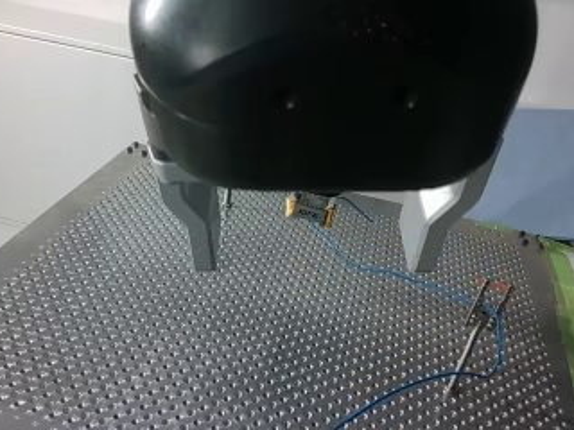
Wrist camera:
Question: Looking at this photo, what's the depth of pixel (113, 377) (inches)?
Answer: 23.5 inches.

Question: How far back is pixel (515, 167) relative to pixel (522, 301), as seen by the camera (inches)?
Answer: 14.6 inches.

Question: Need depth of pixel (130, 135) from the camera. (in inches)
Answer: 64.6 inches.

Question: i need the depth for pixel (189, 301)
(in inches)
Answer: 28.5 inches.

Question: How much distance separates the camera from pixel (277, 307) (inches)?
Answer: 29.3 inches.

